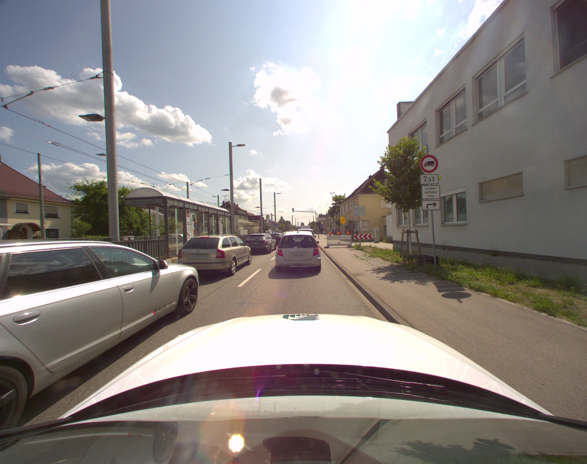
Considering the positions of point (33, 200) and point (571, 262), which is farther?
point (33, 200)

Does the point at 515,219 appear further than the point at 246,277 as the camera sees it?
Yes

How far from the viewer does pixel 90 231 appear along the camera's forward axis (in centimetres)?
3351

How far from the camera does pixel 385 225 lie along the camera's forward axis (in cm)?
2807

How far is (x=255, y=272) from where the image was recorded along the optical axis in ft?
27.5

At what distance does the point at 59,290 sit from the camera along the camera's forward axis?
241cm

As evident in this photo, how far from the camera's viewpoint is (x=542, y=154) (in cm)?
752

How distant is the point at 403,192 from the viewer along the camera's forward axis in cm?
867

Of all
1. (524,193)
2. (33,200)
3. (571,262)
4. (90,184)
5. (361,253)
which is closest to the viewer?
(571,262)

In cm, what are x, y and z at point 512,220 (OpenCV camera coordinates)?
(849, -40, 868)

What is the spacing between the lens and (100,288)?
240cm

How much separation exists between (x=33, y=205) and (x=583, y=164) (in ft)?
146

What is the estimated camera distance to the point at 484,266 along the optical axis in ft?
21.3

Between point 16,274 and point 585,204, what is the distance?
12.5 metres

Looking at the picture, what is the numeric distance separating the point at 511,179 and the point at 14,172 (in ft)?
158

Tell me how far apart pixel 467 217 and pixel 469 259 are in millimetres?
3298

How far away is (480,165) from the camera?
1010 centimetres

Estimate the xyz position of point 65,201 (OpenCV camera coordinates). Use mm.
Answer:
(-31336, -3874, 29651)

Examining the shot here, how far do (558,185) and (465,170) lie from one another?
164 inches

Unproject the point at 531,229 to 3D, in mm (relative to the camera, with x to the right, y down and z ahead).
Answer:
(8496, -33, 7974)

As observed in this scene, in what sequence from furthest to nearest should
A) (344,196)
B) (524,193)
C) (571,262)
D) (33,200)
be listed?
(344,196), (33,200), (524,193), (571,262)

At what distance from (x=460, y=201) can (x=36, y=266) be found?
15468 millimetres

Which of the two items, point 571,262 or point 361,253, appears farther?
point 361,253
